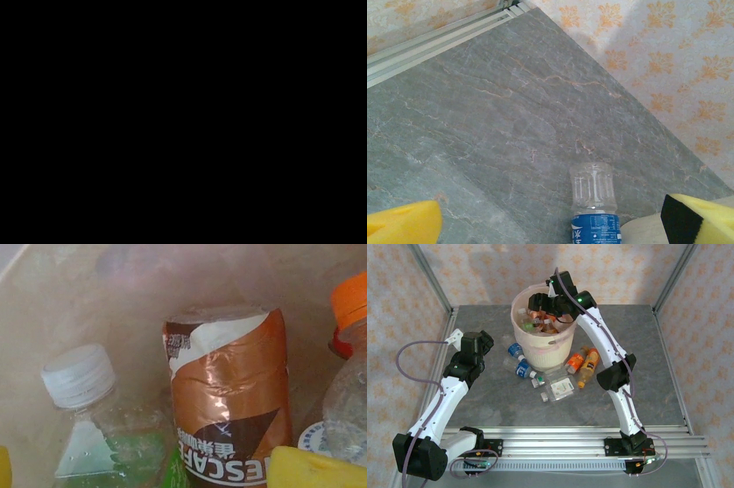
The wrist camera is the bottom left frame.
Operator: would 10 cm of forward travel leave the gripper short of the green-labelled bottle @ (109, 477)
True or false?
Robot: false
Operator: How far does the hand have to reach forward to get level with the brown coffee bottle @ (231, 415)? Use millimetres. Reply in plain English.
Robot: Along the tool axis, the brown coffee bottle @ (231, 415) sits beyond the tool tip by 49 mm.
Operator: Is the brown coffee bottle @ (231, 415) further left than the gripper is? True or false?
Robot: false
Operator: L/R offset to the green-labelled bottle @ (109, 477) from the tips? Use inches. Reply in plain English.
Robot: Relative to the jaws, the side-to-side position of the green-labelled bottle @ (109, 477) is 0.5 in left.
